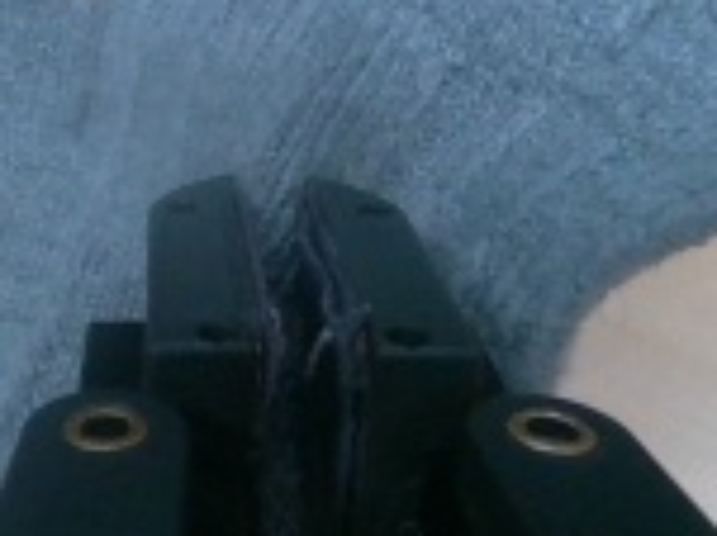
Prompt: Identify the one closer to the camera: point column 434, row 301 or the fingerless glove at column 396, row 54.
Response: Point column 434, row 301.

Prompt: I want to know how far point column 624, row 192 is from the camera. Give it in cm. Round it.
Response: About 10 cm.

Prompt: How much distance lies between point column 600, row 339 and the fingerless glove at column 396, row 54, point to point in cm? Round it.
Response: About 13 cm.

Prompt: What is the distance between the camera and point column 633, row 78 in cm? Round it.
Response: About 11 cm.

Prompt: what is distance of point column 553, row 7 to the camera
Give it in cm. Round it.
Response: About 11 cm.

Prompt: Is point column 600, row 339 less than 30 cm away from where the picture was taken? Write 1 for yes and 0 for no.
Response: 1

